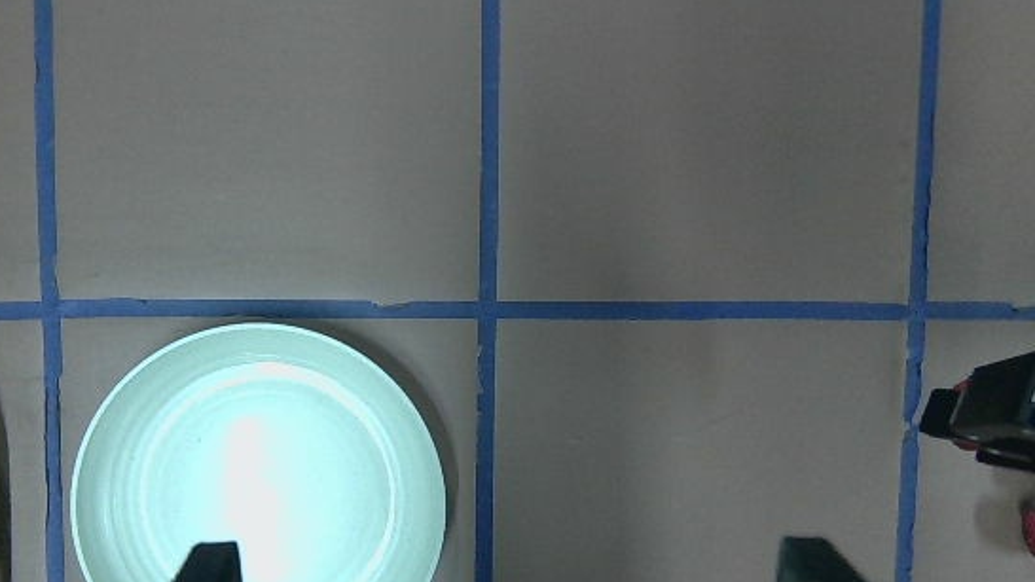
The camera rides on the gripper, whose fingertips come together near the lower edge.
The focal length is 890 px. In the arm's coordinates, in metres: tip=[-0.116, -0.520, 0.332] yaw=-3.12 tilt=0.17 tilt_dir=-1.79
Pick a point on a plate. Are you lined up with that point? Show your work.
Plate: pixel (258, 433)
Where the gripper would land: (455, 396)
Error right in the picture ≈ -0.107 m
Error up in the picture ≈ -0.019 m
Picture right, in the arm's axes = (cos(yaw), sin(yaw)) = (cos(-3.12), sin(-3.12)) = (-1.000, -0.022)
Picture up, in the arm's axes = (-sin(yaw), cos(yaw)) = (0.022, -1.000)
Move = error right · picture right + error up · picture up = -0.107 · (-1.000, -0.022) + (-0.019) · (0.022, -1.000) = (0.107, 0.021) m
New position = tip + move = (-0.116, -0.520) + (0.107, 0.021) = (-0.009, -0.499) m
Distance to move = √(0.107² + 0.021²) = 0.109 m
Lined up (within 0.02 m)? 0.109 ≥ 0.02, so no
